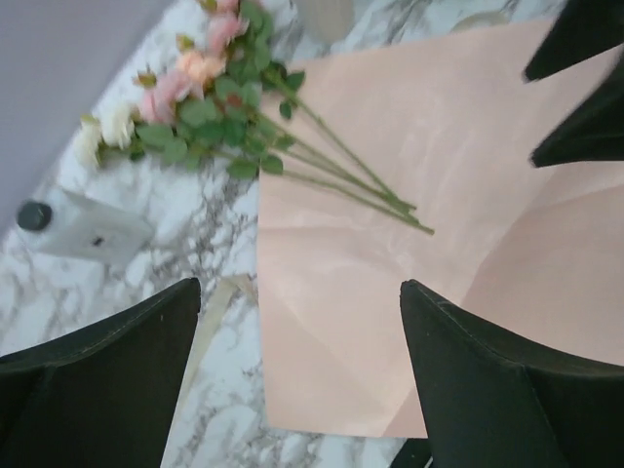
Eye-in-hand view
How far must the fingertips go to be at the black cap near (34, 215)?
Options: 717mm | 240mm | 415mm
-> 415mm
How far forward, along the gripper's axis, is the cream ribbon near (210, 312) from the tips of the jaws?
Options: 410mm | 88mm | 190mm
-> 190mm
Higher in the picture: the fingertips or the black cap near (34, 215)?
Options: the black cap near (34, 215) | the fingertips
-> the black cap near (34, 215)
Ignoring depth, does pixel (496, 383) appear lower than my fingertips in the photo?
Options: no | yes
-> yes
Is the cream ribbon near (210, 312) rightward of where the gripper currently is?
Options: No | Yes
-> No
